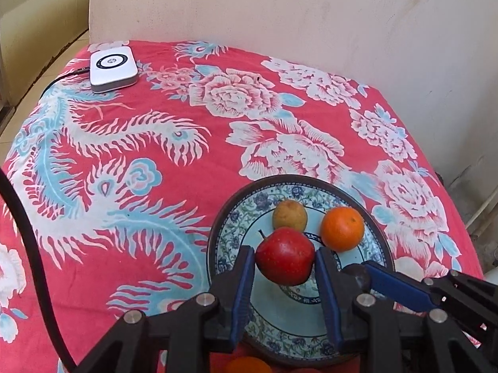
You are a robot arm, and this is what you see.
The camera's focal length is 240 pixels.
the depth move for the small orange located at (342, 228) to reach the red apple located at (284, 255), relative to the camera, is closer
Relative to the blue-patterned plate located at (287, 329), the red apple located at (284, 255) is, in the camera's directions, 0.1 inches left, 2.3 inches up and 1.0 inches back.
The blue-patterned plate located at (287, 329) is the target; the vertical direction the small orange located at (342, 228) needs to travel in the image is down.
the way the small orange located at (342, 228) has to move sideways to be horizontally centred in the shot: left.
